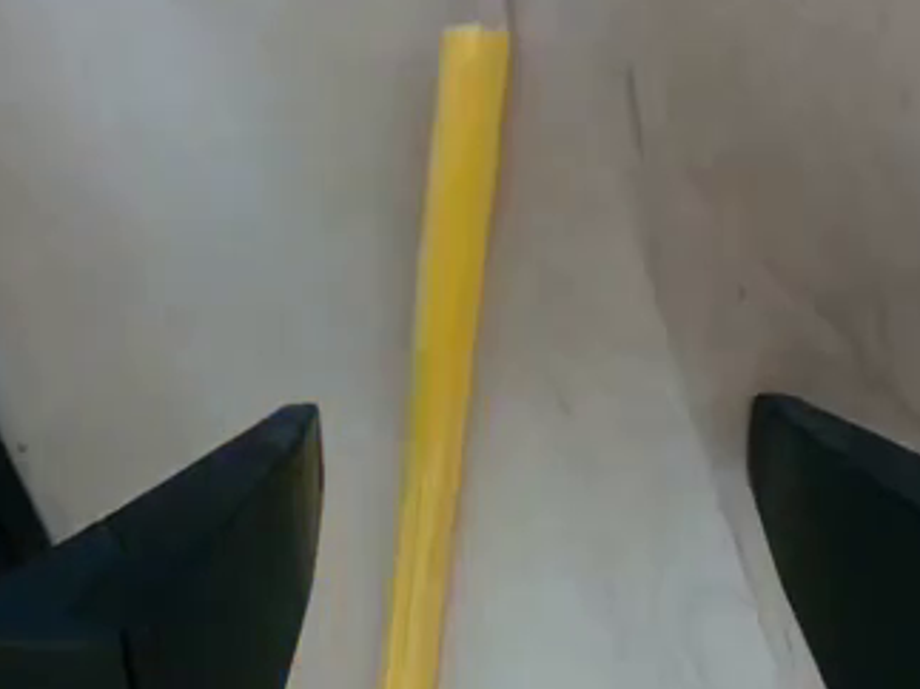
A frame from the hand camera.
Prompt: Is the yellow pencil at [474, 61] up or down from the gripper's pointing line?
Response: Up

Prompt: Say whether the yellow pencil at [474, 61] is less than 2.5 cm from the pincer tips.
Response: No

